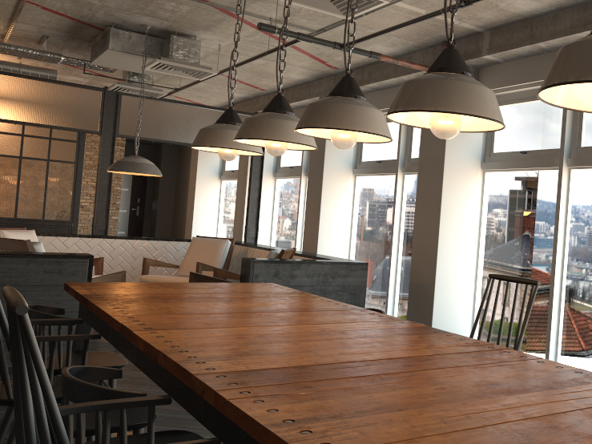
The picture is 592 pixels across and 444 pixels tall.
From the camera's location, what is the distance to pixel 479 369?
6.84 ft

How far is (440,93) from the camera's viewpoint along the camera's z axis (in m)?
1.83

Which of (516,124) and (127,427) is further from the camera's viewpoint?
(516,124)

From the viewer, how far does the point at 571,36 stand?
5057 mm

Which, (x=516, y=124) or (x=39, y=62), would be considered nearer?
(x=516, y=124)

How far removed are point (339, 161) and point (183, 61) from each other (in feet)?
7.49

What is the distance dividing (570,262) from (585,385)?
12.7ft

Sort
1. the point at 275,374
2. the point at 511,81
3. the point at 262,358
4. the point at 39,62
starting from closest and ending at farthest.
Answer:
the point at 275,374
the point at 262,358
the point at 511,81
the point at 39,62

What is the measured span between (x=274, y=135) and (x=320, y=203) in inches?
236

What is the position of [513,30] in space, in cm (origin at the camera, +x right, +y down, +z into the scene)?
(187, -173, 570)

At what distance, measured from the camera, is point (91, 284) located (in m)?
4.15

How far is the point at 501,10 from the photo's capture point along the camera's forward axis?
212 inches

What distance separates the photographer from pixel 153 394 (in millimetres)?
4907

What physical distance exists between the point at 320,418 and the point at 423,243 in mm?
5204

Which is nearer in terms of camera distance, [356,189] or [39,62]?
[356,189]

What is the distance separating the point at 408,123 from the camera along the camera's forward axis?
6.99 ft

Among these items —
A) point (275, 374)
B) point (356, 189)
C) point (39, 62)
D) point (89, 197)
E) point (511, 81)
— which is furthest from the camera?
point (89, 197)

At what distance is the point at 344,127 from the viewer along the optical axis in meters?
2.42

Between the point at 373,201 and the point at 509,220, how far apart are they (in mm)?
2712

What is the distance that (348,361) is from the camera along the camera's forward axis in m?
2.19

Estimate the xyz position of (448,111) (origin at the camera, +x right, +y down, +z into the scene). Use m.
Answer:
(0.40, -0.31, 1.81)

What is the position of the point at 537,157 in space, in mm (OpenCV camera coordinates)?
(2179, -607, 5897)

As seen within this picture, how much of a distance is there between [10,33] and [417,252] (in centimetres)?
549
